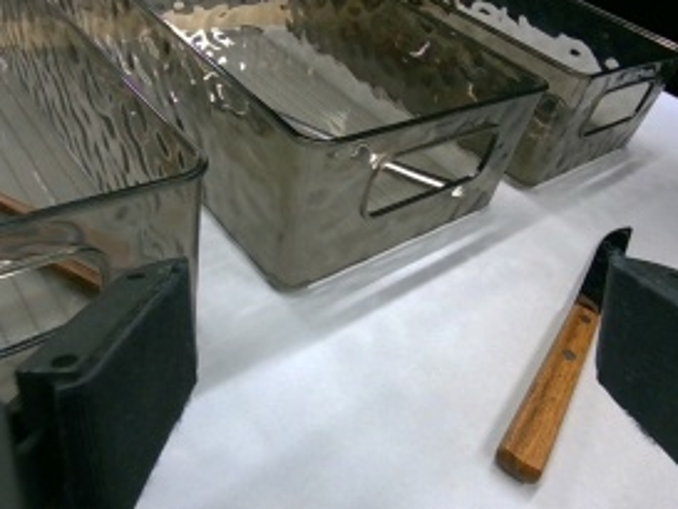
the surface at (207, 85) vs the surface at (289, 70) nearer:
the surface at (207, 85)
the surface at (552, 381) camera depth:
209mm
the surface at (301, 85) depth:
379mm
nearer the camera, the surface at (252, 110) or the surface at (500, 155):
the surface at (252, 110)
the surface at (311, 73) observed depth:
398mm
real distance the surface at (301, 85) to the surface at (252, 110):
194mm
